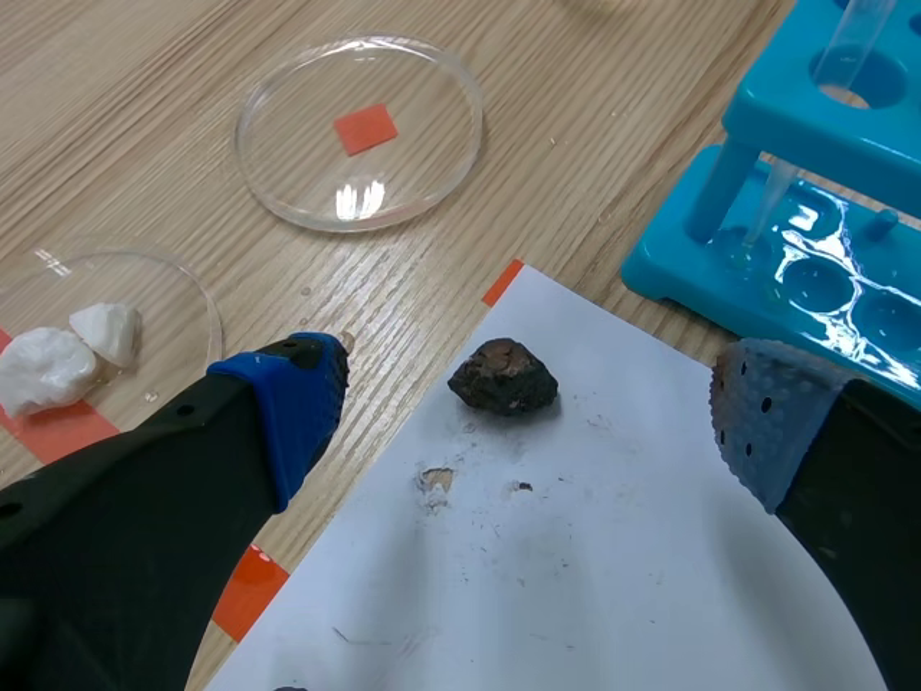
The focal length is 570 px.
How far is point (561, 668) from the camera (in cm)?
13.6
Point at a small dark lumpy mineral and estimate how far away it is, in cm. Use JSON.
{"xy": [500, 380], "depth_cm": 14.7}
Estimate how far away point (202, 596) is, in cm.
8.3
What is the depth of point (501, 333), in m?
0.174
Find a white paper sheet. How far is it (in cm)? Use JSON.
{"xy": [638, 575], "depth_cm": 14.4}
